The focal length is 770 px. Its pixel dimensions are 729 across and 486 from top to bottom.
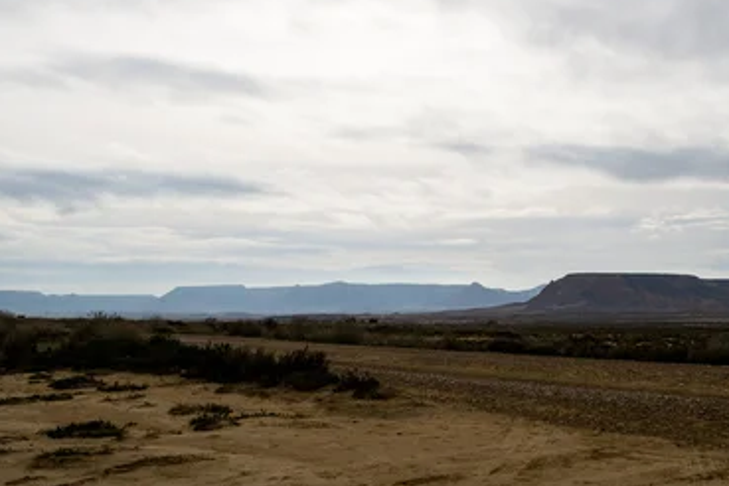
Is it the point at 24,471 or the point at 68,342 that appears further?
the point at 68,342

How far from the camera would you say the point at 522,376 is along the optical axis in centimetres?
2233

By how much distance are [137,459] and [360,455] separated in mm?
2913

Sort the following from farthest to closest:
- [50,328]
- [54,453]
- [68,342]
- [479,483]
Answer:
[50,328]
[68,342]
[54,453]
[479,483]

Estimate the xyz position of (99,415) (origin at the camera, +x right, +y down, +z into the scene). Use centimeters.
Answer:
(-484, 319, 1507)

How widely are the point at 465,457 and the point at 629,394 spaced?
26.9 feet

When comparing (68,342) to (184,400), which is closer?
(184,400)

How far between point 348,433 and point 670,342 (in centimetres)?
3255

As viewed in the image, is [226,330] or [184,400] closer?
[184,400]

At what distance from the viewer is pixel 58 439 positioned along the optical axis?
1230 cm

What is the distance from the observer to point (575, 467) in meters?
9.52

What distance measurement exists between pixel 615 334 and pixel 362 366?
36312 millimetres

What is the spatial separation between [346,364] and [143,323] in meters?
36.9

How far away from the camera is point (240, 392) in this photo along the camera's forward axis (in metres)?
18.9

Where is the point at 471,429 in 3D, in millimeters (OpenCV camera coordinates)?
(1750, 3037, 12624)

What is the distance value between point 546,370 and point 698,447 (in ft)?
45.4

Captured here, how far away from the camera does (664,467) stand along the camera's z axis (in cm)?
933

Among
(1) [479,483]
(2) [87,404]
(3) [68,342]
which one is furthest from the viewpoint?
(3) [68,342]

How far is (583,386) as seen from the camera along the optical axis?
1908 cm

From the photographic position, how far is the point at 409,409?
1519 cm

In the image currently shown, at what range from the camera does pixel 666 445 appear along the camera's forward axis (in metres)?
10.7

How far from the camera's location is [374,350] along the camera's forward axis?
3637 centimetres

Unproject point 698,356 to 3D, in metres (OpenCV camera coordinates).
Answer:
(13.10, 4.49, 29.48)
